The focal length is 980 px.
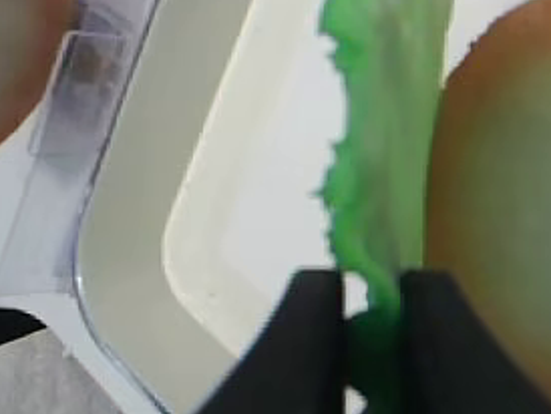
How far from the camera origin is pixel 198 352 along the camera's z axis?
0.938 ft

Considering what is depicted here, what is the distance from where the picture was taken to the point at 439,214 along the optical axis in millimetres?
217

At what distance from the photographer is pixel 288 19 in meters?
0.267

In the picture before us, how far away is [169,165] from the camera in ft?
0.960

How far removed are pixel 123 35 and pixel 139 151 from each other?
43 mm

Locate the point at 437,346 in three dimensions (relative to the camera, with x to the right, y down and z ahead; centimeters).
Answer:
(1.6, 1.4, 9.7)

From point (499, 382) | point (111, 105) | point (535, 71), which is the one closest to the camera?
point (499, 382)

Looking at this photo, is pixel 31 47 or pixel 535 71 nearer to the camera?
pixel 535 71

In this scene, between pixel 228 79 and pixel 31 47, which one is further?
pixel 31 47

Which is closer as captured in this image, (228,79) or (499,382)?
(499,382)

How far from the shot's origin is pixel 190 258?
29.7 centimetres

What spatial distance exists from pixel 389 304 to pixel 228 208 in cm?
17.3

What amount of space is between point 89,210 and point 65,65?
0.059 m

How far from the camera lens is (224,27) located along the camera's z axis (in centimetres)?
27.7

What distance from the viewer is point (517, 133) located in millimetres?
203

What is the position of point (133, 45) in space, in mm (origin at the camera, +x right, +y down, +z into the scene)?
(-43, -49, 302)

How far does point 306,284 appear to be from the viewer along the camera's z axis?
0.375ft

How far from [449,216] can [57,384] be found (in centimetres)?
173.7

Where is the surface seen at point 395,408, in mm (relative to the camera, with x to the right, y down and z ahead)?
(14, 23, 115)

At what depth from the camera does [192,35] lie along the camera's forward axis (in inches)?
10.80

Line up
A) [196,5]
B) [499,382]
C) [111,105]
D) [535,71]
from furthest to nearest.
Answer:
[111,105] → [196,5] → [535,71] → [499,382]

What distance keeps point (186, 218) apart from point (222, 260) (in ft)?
0.062
